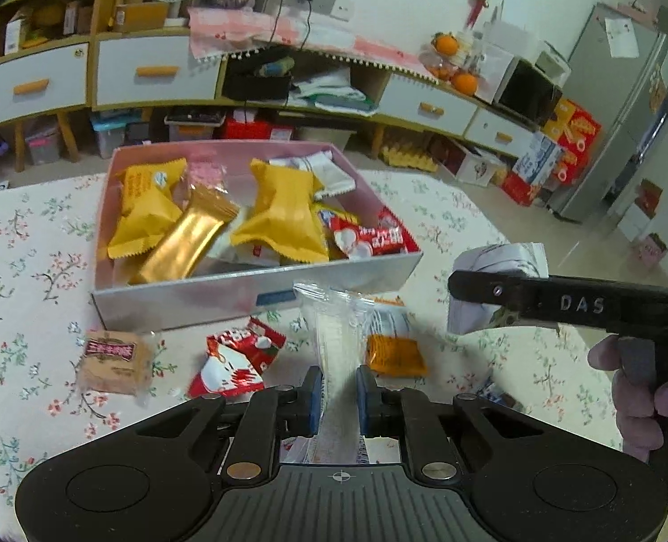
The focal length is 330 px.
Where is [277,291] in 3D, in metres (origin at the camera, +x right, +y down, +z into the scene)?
(-0.039, 0.014, 0.229)

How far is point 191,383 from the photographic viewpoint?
0.18 meters

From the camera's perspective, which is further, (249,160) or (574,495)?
(249,160)

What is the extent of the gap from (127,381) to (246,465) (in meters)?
0.14

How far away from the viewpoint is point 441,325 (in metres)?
0.29

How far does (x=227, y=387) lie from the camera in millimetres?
171

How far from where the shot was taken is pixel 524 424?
2.77 inches

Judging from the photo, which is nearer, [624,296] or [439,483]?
[439,483]

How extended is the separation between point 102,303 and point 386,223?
226 mm

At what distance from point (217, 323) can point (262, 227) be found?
0.08 m

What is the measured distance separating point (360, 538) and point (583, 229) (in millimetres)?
2544

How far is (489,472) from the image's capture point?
2.06 inches

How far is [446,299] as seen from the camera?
0.32m

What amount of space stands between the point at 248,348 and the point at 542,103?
1.69 m

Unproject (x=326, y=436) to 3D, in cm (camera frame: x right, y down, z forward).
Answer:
(-0.3, 6.8, 12.5)

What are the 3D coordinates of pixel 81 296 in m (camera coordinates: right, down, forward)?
(-0.196, 0.016, 0.203)

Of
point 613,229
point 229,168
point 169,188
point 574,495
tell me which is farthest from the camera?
point 613,229

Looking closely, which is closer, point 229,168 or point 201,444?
point 201,444

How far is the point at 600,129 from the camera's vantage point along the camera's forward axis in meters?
1.21

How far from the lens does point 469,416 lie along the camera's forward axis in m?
0.08

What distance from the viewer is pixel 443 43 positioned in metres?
1.11

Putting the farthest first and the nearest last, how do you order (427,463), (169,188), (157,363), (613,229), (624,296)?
(613,229) → (169,188) → (157,363) → (624,296) → (427,463)

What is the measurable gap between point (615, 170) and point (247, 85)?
2245mm
